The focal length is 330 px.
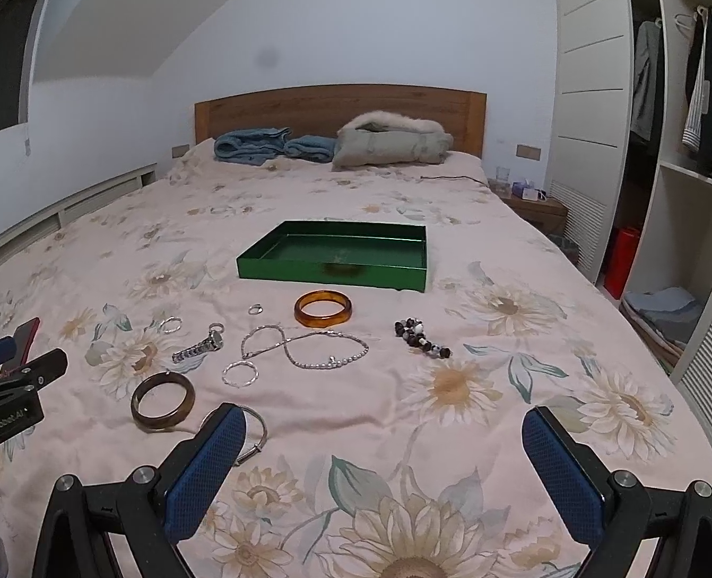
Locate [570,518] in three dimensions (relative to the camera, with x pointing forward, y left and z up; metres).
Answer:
(0.055, -0.054, -0.059)

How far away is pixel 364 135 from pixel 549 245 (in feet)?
3.508

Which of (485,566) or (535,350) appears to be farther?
(535,350)

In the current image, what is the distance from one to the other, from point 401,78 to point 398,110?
0.704 ft

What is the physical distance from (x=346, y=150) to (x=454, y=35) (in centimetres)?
108.4

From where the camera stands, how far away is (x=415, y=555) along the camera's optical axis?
0.532ft

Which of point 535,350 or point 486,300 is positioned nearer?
point 535,350

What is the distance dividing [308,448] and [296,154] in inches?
63.23

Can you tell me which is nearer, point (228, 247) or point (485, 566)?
point (485, 566)

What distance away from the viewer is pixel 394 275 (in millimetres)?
470

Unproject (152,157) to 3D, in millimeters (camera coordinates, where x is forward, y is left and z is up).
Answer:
(2046, 1600, 1038)

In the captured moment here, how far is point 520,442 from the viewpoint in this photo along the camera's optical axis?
23.2cm

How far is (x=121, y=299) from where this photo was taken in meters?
0.456

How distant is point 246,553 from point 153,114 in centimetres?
273.7

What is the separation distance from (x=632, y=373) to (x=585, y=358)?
0.239ft

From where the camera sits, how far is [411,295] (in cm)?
46.1

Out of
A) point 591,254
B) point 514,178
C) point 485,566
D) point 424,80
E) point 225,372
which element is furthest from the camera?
point 514,178

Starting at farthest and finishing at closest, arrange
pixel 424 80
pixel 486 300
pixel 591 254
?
pixel 424 80
pixel 591 254
pixel 486 300

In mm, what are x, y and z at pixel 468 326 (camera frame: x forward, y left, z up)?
(388, -139, -46)

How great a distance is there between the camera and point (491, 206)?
99.1cm

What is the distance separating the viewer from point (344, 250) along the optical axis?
61.1cm

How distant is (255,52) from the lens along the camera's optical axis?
1.652m

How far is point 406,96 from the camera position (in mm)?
1676
